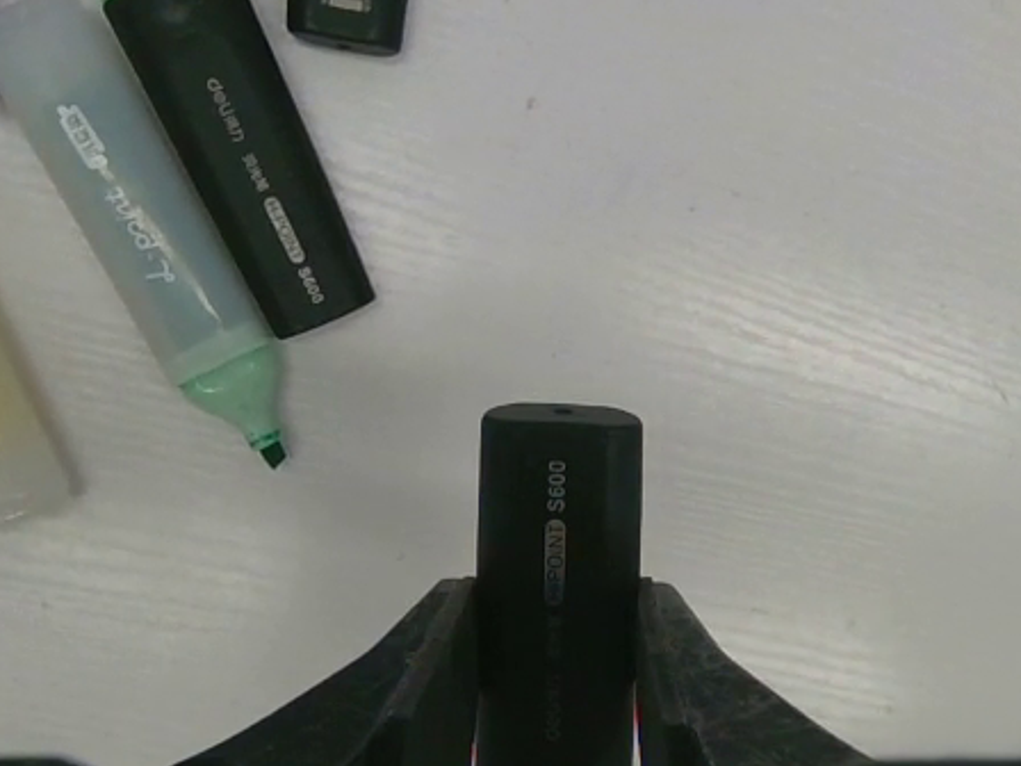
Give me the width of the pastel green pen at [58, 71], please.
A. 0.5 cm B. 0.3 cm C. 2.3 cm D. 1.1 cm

C

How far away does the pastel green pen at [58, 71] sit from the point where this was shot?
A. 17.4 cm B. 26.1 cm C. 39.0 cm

A

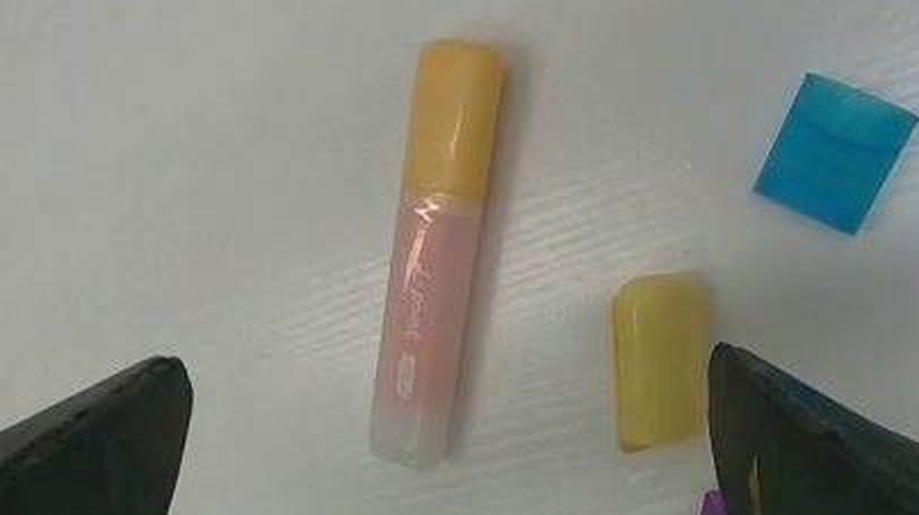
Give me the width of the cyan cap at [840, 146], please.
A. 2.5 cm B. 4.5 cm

A

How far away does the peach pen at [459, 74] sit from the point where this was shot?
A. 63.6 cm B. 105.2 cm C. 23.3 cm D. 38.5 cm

C

